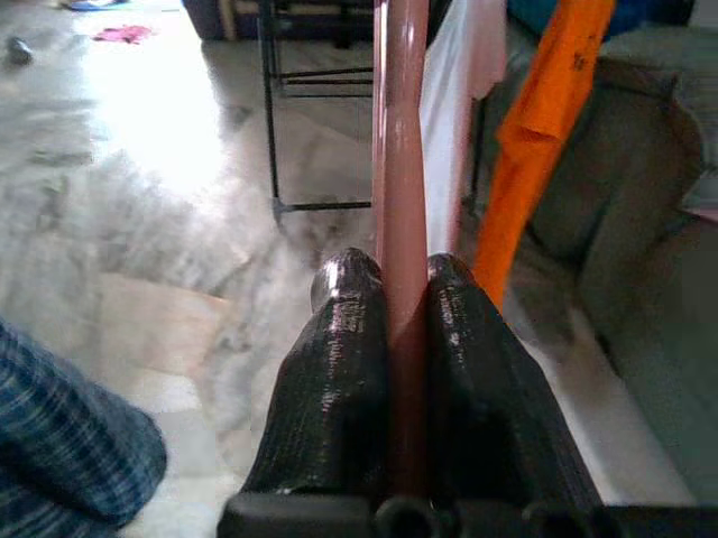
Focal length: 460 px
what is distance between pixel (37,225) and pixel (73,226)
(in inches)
3.2
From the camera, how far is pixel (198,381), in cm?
81.9
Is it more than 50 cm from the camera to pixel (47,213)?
Yes
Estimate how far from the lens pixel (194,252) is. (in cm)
102.6
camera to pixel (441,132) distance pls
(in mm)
606
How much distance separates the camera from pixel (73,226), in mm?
1064
